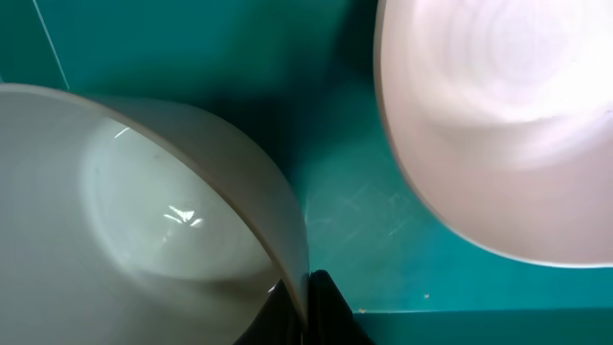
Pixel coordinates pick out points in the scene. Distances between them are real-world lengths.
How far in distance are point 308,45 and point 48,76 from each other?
0.336ft

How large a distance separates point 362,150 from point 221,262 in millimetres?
79

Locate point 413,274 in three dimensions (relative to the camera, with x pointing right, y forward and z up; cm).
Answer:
(5.2, 15.2, -4.9)

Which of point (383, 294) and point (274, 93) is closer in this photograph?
point (274, 93)

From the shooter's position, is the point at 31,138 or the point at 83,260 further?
the point at 83,260

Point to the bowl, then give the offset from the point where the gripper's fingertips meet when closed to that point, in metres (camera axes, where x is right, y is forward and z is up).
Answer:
(144, 192), offset (-0.069, 0.037, 0.026)

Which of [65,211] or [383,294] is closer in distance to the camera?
[65,211]

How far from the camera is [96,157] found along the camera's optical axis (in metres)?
0.124

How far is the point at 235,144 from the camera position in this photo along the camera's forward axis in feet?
0.313

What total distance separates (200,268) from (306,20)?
0.113 m

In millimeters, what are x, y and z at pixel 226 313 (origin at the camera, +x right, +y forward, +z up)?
(-36, 138, -62)

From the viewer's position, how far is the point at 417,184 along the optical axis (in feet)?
0.253

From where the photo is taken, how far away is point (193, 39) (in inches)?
4.51

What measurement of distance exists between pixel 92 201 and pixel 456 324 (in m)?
0.179

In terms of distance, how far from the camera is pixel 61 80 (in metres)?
0.123

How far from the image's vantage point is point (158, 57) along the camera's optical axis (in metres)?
0.118

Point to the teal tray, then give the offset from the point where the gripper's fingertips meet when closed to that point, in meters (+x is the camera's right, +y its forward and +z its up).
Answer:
(192,48), offset (-0.042, 0.021, 0.081)

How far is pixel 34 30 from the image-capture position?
11.5cm

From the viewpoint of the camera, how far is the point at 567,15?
0.319 feet
